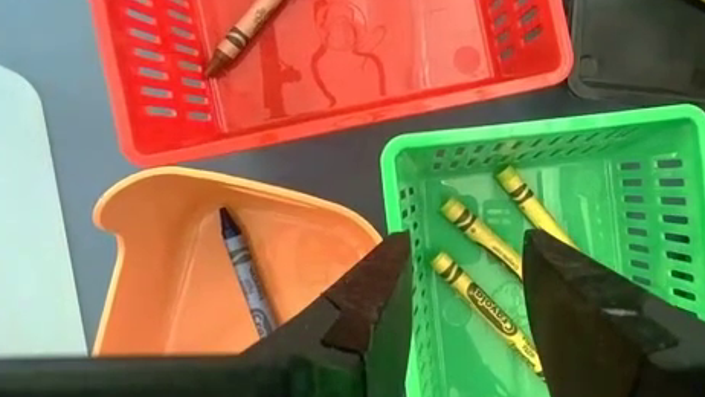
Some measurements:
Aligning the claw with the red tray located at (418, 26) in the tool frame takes 1.1 cm to the left and 4.1 cm up.
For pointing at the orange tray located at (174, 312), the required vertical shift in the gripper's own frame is down.
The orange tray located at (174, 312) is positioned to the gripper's left.
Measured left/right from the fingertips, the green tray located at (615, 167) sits 7.6 cm to the right.
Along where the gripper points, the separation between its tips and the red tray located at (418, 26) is 13.1 cm.
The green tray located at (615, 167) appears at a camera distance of 21.8 cm.
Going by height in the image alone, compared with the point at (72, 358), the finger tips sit higher.
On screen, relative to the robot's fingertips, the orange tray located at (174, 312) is lower.
